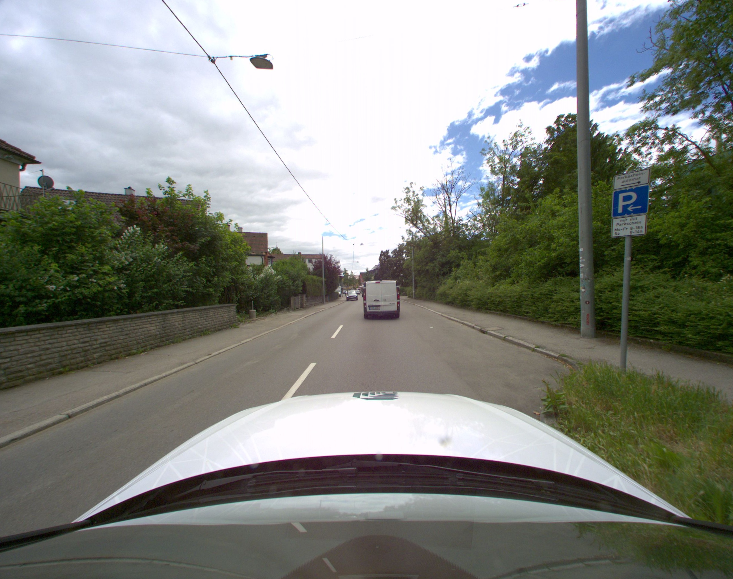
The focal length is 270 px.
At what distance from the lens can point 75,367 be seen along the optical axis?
5416mm

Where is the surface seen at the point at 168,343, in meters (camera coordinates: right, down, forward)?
(-5.88, 1.59, 7.92)

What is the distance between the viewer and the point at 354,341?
27.3 ft

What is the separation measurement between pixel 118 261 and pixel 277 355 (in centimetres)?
516

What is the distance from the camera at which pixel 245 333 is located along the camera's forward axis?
11.4 meters

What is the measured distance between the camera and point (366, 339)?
27.8 ft

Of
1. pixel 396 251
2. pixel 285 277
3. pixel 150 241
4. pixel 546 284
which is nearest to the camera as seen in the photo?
pixel 150 241

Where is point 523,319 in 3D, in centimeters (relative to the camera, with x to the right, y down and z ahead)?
(597, 124, 1079)

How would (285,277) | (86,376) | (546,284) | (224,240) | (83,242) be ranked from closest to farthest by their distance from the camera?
(86,376) < (83,242) < (546,284) < (224,240) < (285,277)

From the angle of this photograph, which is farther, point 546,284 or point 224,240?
point 224,240

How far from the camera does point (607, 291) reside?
695 cm

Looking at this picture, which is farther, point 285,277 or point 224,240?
point 285,277

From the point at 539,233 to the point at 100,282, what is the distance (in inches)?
551

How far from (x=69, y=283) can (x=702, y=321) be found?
1314cm

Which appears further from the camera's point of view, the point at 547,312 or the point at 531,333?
the point at 547,312

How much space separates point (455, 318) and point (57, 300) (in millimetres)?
13107

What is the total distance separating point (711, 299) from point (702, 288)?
406 millimetres

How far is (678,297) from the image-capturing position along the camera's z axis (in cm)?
554

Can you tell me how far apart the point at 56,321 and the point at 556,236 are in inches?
574

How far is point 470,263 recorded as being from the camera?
23.4 metres

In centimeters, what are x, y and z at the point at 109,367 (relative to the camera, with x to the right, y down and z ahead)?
(-576, 173, 603)

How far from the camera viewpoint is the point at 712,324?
4.85 meters

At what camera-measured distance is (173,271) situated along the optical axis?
923 cm
